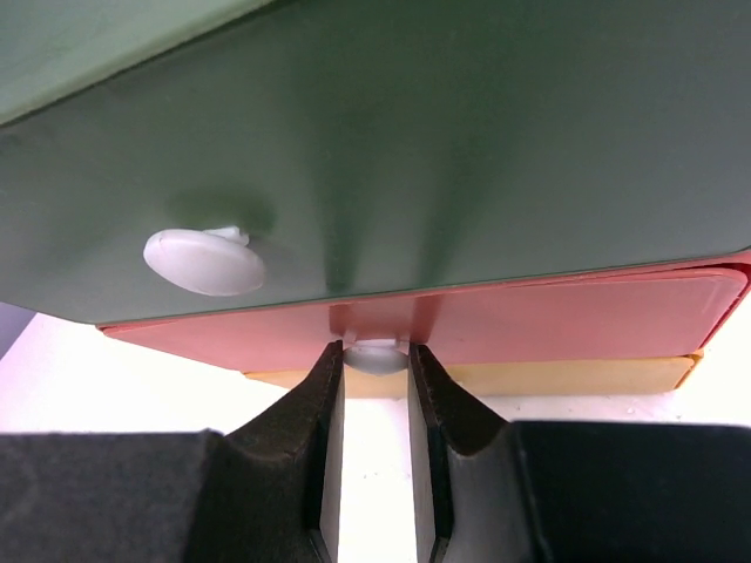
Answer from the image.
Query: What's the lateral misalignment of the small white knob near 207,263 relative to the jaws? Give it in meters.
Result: left by 0.031
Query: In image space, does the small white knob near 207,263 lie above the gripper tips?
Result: yes
